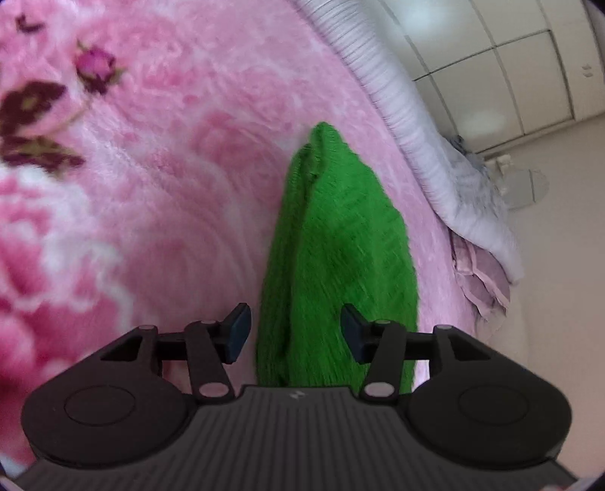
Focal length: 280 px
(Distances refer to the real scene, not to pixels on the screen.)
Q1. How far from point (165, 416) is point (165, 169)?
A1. 14.0 centimeters.

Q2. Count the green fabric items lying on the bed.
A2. One green item

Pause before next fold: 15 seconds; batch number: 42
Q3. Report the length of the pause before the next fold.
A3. 15 seconds

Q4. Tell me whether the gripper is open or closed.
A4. The gripper is open.

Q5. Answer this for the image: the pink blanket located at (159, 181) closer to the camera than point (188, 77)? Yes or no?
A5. Yes.

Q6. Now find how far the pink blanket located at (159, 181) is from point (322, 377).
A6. 14.9 centimeters.

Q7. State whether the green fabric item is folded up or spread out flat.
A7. The green fabric item is folded up.

